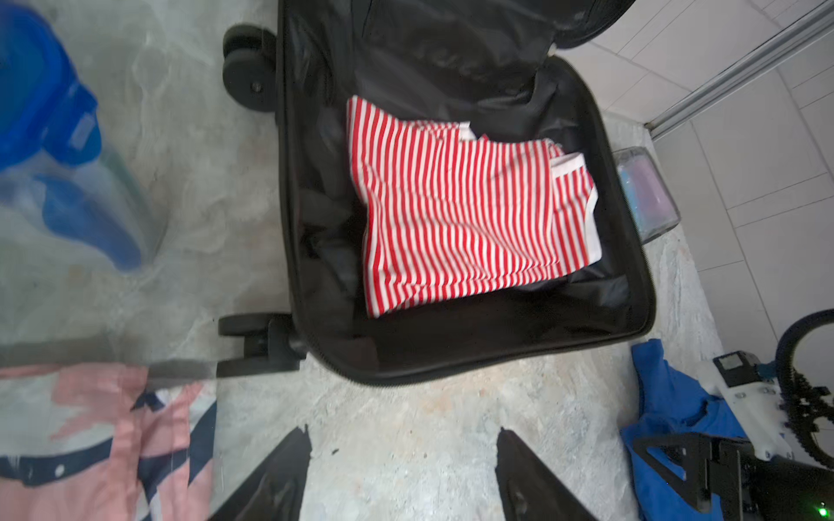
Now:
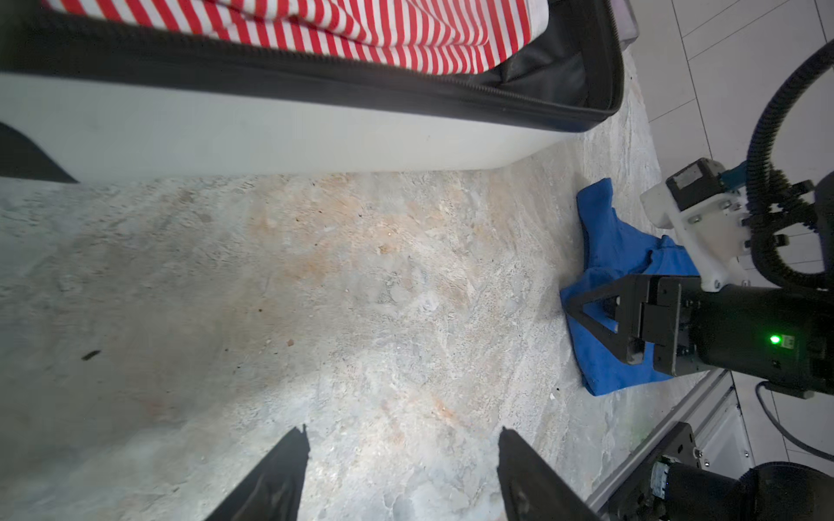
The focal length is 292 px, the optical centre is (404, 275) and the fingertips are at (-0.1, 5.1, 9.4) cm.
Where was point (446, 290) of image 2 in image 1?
[522, 425]
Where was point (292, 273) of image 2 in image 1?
[428, 408]
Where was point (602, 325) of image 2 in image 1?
[670, 470]
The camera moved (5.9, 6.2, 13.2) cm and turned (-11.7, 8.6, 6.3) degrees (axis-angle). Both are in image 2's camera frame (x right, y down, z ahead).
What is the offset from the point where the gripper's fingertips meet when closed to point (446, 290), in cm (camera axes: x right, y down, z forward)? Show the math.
In image 1: (522, 425)
Lens distortion: small, but non-square pixels can throw off triangulation
Estimated depth ≈ 23.5 cm
Right of the camera = (x − centre x) × depth / focal length = (446 − 404) × 23.5 / 292 = 3.4 cm
Down from the camera = (y − centre y) × depth / focal length = (290 − 275) × 23.5 / 292 = 1.2 cm
Offset = (right, down, depth) − fingertips = (3.4, 1.2, 23.5) − (-0.1, 5.1, 9.4) = (3.5, -3.9, 14.1) cm
Between the fingers? no
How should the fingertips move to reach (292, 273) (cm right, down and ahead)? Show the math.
In image 1: (428, 408)
Lens distortion: small
Corrected for the turn = (428, 408) rotated by (11.7, -8.6, -6.3) degrees = (394, 340)
Shift in x = 394 − 292 = 102 px
Pixels from centre = 394 − 404 = -10 px
Depth = (focal length × move right − pixels from centre × move ahead) / shift = (292 × 5.9 − (-10) × 13.2) / 102 = (1722.8 − (-132)) / 102 = 1854.8 / 102 = 18.2 cm
Right of the camera = (x − centre x) × depth / focal length = (292 − 404) × 18.2 / 292 = -7.0 cm
Down from the camera = (y − centre y) × depth / focal length = (273 − 275) × 18.2 / 292 = -0.1 cm
Offset = (right, down, depth) − fingertips = (-7.0, -0.1, 18.2) − (-0.1, 5.1, 9.4) = (-6.9, -5.2, 8.8) cm
Between the fingers? no
